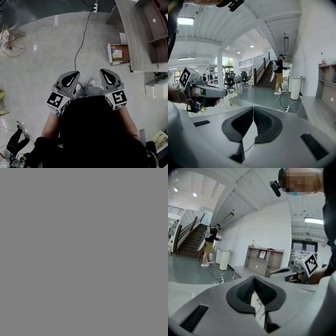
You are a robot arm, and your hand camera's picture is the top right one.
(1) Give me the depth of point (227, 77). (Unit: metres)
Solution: The distance from the camera to point (227, 77) is 2.489 metres.
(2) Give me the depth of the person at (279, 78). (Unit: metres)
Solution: The distance from the camera to the person at (279, 78) is 1.822 metres.
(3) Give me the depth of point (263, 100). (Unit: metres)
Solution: The distance from the camera to point (263, 100) is 1.625 metres.
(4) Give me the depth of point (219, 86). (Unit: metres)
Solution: The distance from the camera to point (219, 86) is 2.492 metres.
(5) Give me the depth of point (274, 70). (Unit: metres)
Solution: The distance from the camera to point (274, 70) is 1.816 metres.
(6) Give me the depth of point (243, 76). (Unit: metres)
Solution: The distance from the camera to point (243, 76) is 3.769 metres.
